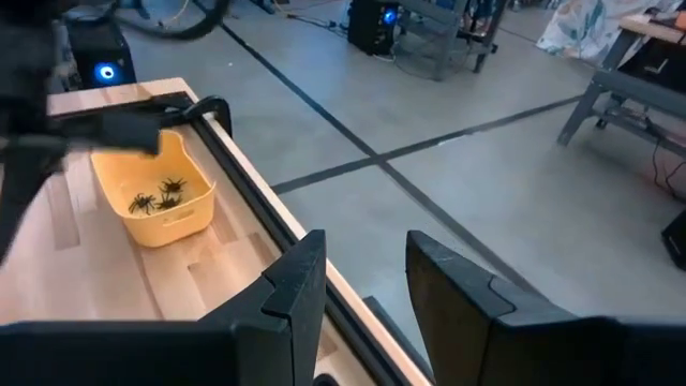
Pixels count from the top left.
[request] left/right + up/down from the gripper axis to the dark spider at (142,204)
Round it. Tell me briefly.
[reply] Move 26 centimeters to the left and 11 centimeters down.
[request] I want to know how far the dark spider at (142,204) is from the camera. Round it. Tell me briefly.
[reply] About 43 centimeters.
